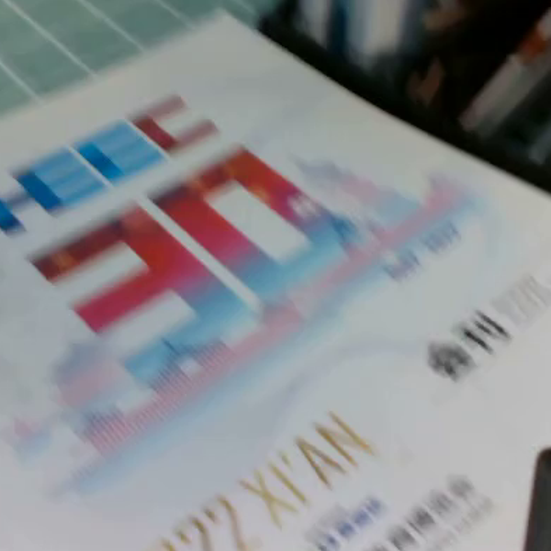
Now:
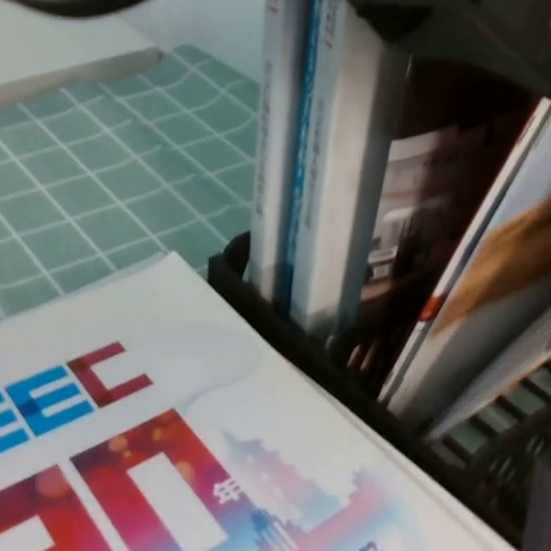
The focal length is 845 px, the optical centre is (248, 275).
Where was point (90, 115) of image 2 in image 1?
out of view
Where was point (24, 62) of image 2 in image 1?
out of view
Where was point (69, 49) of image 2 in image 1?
out of view
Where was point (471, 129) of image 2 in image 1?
out of view
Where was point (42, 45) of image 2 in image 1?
out of view
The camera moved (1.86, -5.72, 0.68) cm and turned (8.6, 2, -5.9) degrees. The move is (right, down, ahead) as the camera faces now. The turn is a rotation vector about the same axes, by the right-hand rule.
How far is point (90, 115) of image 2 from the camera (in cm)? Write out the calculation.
In image 1: out of view, so can't triangulate
Depth ≈ 67.3 cm
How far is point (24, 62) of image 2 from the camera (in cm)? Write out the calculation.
In image 1: out of view, so can't triangulate
Depth ≈ 74.4 cm
